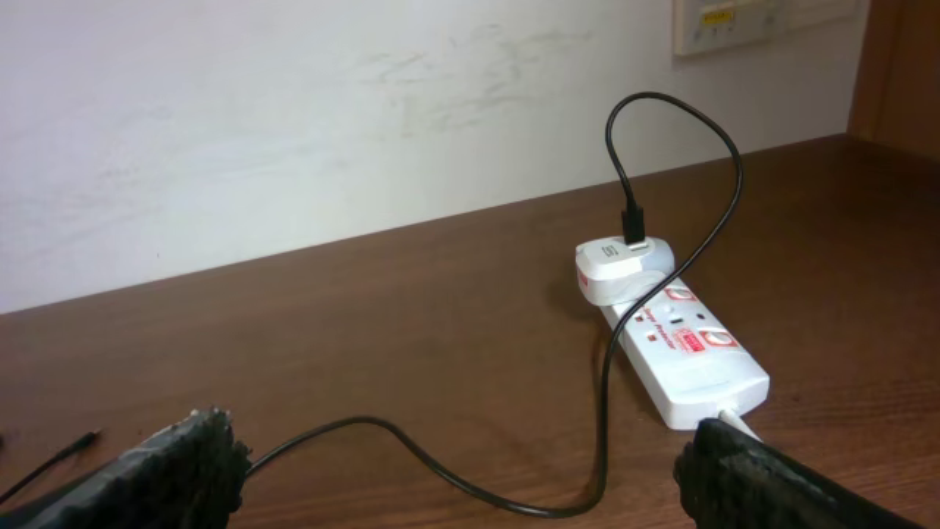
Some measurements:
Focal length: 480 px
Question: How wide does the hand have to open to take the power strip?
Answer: My estimate is 95 mm.

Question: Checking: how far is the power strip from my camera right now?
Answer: Estimated at 284 mm.

